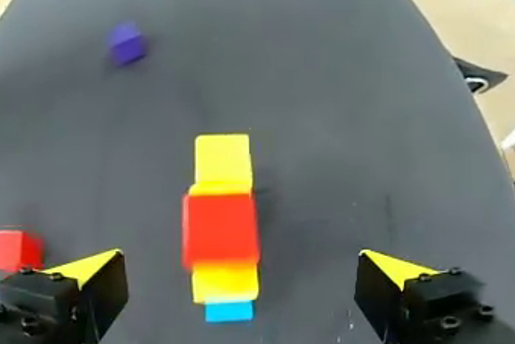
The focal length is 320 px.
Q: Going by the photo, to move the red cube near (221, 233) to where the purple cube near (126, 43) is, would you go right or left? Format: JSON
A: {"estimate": "left"}
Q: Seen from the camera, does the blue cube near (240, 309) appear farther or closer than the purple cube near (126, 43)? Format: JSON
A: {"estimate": "closer"}
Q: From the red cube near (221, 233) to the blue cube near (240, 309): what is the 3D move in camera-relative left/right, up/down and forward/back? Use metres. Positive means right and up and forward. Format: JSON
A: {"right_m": 0.005, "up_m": -0.071, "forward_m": 0.062}
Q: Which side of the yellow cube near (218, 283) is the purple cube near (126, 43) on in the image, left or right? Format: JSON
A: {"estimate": "left"}
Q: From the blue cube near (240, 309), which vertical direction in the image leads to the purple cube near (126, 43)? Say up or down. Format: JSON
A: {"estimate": "up"}
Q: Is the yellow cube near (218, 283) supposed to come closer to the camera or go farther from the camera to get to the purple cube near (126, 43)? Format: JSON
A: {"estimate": "farther"}
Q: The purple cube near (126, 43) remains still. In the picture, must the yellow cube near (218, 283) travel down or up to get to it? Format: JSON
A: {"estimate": "up"}
